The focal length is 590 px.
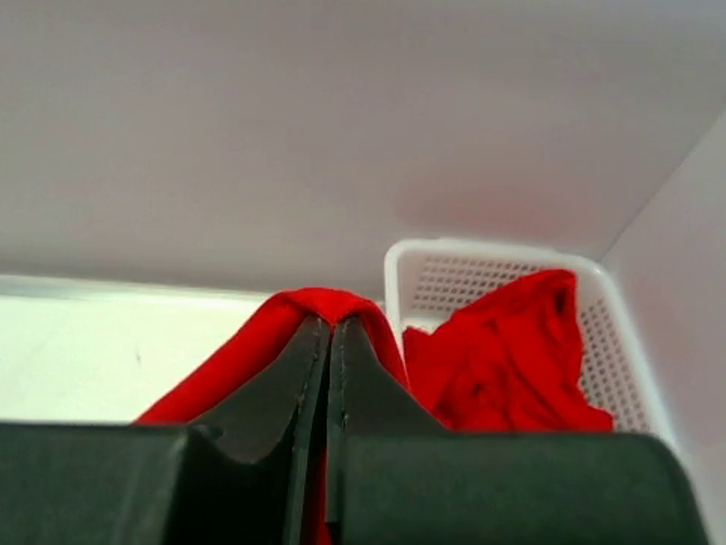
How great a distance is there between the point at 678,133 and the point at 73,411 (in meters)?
0.63

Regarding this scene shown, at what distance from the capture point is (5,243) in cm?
61.1

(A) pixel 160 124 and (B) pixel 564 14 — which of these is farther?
(A) pixel 160 124

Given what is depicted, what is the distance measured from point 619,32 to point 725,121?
0.485ft

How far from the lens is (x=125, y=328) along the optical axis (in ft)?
2.08

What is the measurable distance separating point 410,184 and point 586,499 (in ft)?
1.82

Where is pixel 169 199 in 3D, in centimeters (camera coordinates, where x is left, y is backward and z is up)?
(18.9, -57.3, 7.2)

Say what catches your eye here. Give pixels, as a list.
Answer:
- white plastic mesh basket (479, 268)

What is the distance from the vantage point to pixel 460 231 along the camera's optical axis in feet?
2.10

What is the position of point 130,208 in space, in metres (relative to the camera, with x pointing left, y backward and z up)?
(0.231, -0.582, 0.064)

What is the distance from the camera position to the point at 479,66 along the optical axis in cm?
47.2

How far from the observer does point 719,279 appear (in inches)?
20.62

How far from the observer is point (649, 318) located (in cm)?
61.2

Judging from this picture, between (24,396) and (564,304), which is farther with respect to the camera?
(564,304)

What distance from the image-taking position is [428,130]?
52.3cm

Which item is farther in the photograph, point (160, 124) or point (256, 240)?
point (256, 240)

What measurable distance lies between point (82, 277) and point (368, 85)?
403mm

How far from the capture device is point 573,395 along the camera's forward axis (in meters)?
0.62
